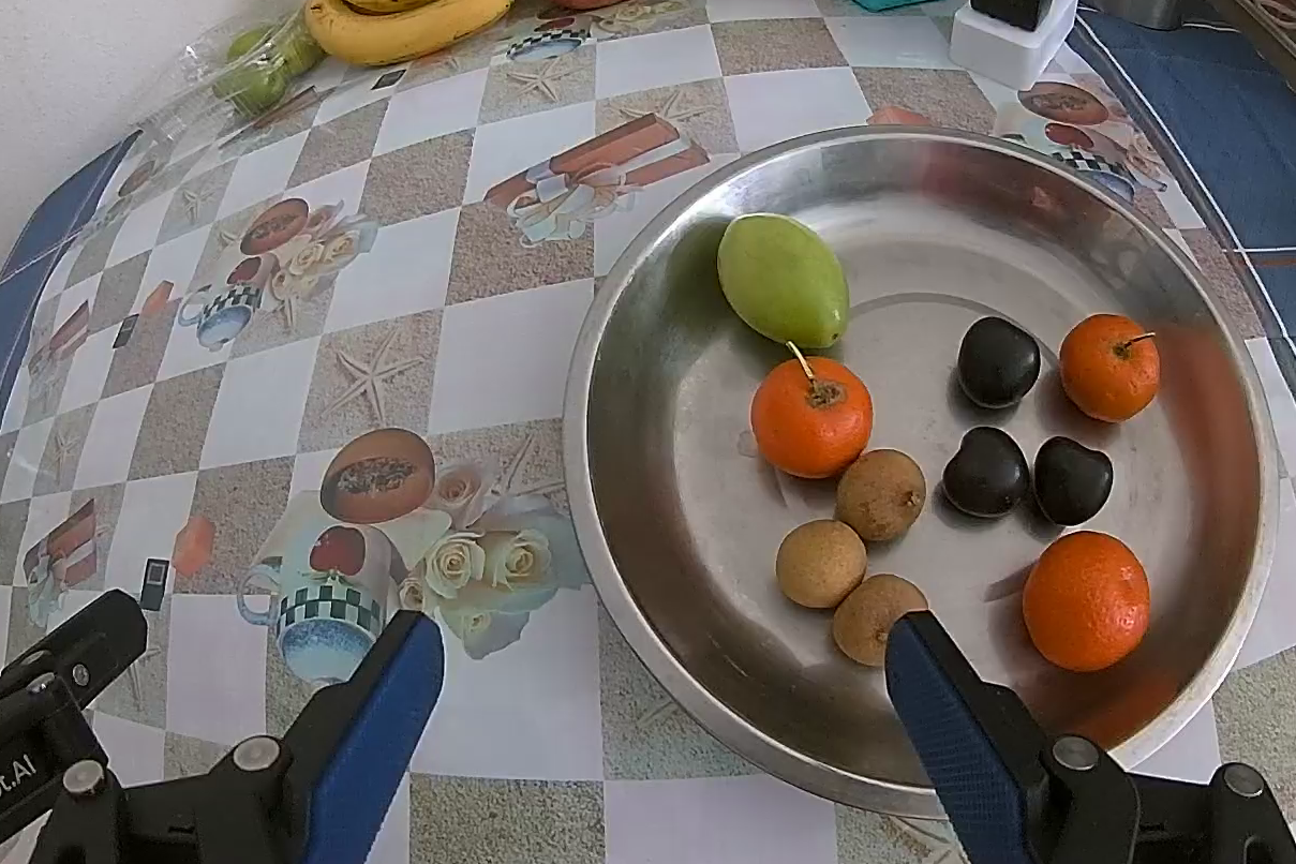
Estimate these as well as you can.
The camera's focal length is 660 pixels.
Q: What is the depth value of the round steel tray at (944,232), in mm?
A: 227 mm.
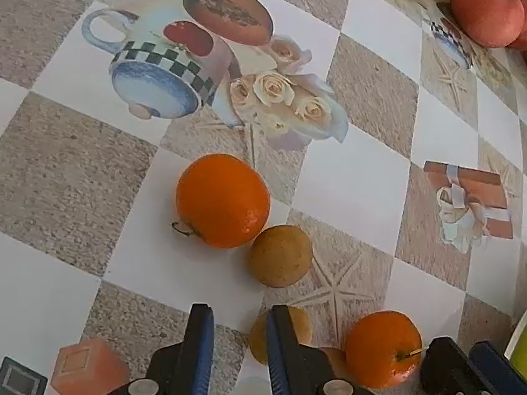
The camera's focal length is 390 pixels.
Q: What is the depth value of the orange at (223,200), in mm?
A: 134 mm.
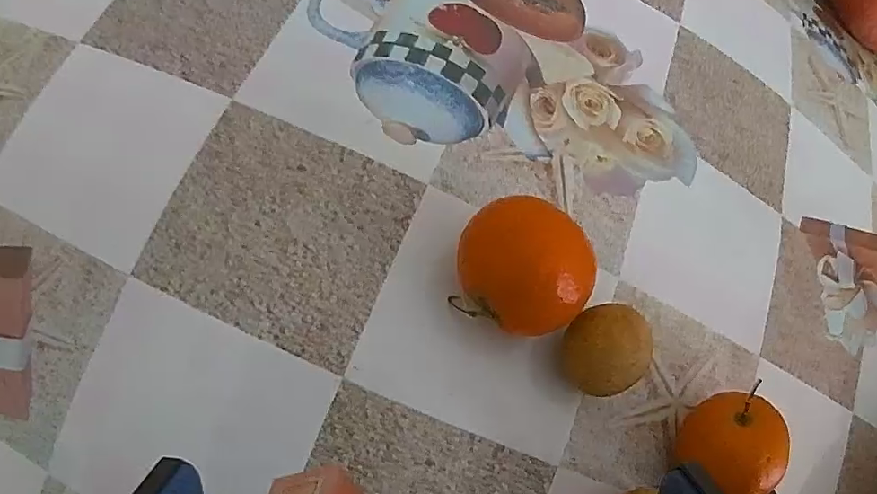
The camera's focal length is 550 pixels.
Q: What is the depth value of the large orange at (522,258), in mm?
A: 127 mm.
